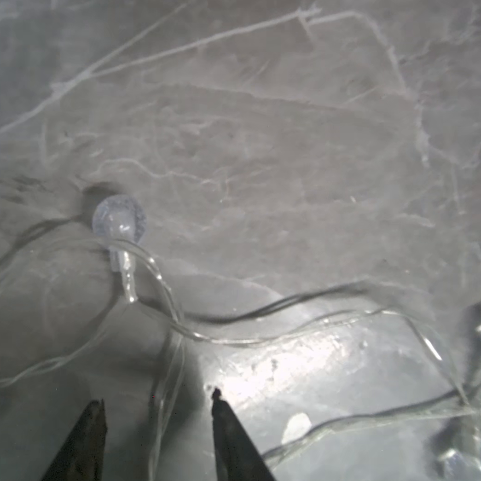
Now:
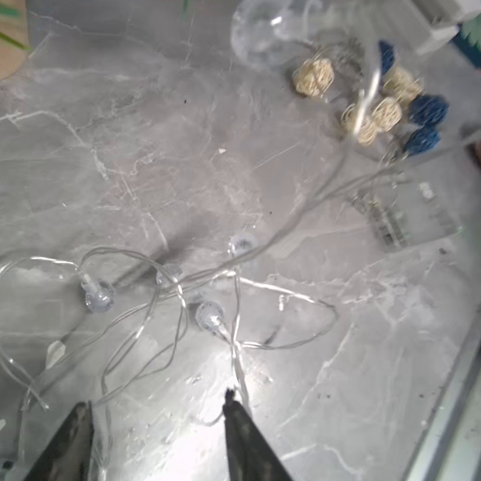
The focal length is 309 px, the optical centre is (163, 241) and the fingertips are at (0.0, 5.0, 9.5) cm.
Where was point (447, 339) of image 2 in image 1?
out of view
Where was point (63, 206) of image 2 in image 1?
[351, 203]
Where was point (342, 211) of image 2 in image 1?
out of view
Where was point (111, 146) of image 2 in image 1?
[448, 104]
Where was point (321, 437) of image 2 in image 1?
out of view
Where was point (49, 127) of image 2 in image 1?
[358, 47]
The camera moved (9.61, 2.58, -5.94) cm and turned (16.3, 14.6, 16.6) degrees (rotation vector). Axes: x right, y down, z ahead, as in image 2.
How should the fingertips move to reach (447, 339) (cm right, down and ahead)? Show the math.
Match in image 1: out of view, so can't triangulate
Estimated depth ≈ 24.0 cm
Right of the camera ≈ 22.2 cm
Down from the camera ≈ 7.1 cm
From the fingertips = (right, down, depth) - fingertips = (22.2, 7.1, 24.0) - (0.0, 5.0, 9.5) = (22.2, 2.1, 14.5) cm
Would closing now pinch that exact spot? no
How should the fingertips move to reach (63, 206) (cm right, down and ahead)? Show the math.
Match in image 1: (351, 203)
Lens distortion: small
With the camera's turn undone = (351, 203) rotated by (-16.3, -14.6, -16.6) degrees = (251, 254)
Parallax in x = 251 - 63 = 188 px
Pixels from centre = 251 - 163 = 88 px
Depth = (focal length * move right - pixels from centre * move ahead) / parallax = (309 * 9.61 - 88 * (-5.94)) / 188 = (2969.49 - (-522.72)) / 188 = 3492.21 / 188 = 18.6 cm
Right of the camera = (x - centre x) * depth / focal length = (63 - 163) * 18.6 / 309 = -6.0 cm
Down from the camera = (y - centre y) * depth / focal length = (206 - 241) * 18.6 / 309 = -2.1 cm
From the fingertips = (right, down, depth) - fingertips = (-6.0, -2.1, 18.6) - (0.0, 5.0, 9.5) = (-6.0, -7.1, 9.1) cm
Would closing now pinch that exact spot? no
